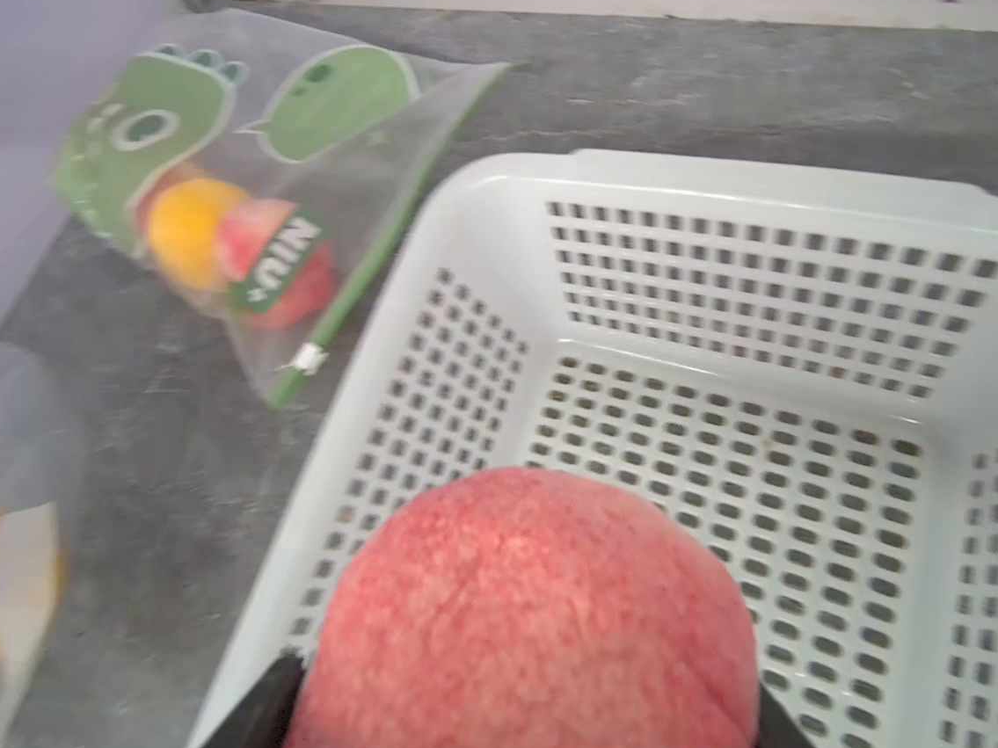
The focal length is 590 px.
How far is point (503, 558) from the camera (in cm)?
7.5
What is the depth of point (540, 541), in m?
0.076
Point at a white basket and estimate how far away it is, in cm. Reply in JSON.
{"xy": [923, 388], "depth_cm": 24.9}
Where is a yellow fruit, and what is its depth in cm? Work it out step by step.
Position in the image: (185, 213)
Endpoints: (178, 283), (205, 178)
Size in pixels = sqrt((205 - 178)**2 + (283 - 178)**2) = 108 px
Real size ~ 6.7 cm
Depth = focal length * real size / size in pixels = 590 * 6.7 / 108 = 36.6 cm
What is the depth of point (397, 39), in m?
0.492
